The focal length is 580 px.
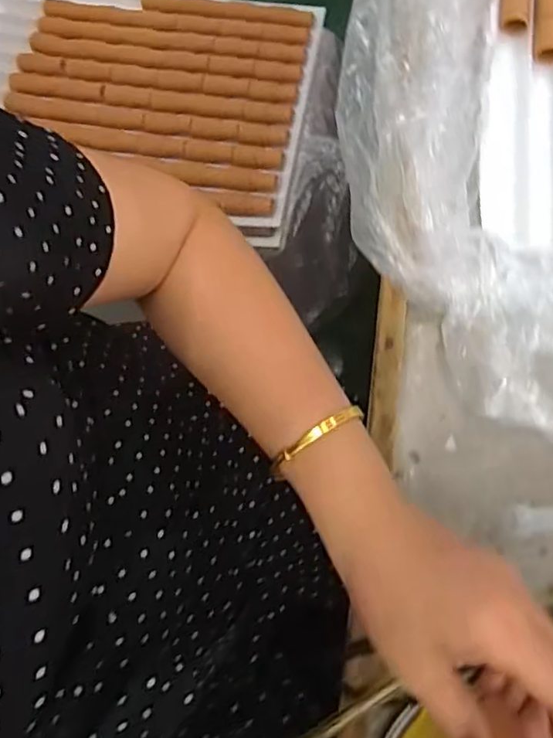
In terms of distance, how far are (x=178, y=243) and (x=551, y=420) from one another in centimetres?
27.0

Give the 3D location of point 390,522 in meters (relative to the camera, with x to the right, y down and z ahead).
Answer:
(0.058, 0.070, 0.307)

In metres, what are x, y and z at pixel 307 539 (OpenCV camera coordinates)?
(0.030, 0.128, 0.519)

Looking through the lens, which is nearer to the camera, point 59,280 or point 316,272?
point 59,280

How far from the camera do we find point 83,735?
0.330 meters

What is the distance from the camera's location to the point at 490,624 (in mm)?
264

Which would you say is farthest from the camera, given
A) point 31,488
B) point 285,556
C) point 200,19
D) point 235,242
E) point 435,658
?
point 200,19

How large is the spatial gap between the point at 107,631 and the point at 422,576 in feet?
0.525

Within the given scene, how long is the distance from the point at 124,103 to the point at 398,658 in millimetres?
639

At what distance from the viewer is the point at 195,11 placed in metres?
0.682

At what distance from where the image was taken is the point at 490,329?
0.374 metres

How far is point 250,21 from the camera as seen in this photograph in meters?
0.667

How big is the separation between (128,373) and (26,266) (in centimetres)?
18.8

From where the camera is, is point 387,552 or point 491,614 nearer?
point 491,614

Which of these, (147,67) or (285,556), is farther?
(147,67)

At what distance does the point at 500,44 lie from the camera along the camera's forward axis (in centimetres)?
44.2

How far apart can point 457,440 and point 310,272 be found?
36.5cm

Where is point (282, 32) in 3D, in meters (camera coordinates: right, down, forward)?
(0.003, -0.426, 0.660)

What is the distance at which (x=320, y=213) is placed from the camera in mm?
698

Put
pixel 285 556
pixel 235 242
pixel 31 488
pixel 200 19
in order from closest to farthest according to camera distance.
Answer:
1. pixel 31 488
2. pixel 235 242
3. pixel 285 556
4. pixel 200 19

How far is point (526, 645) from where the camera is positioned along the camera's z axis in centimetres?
27.0

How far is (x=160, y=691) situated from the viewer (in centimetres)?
33.2

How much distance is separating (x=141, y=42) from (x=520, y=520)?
2.213 ft
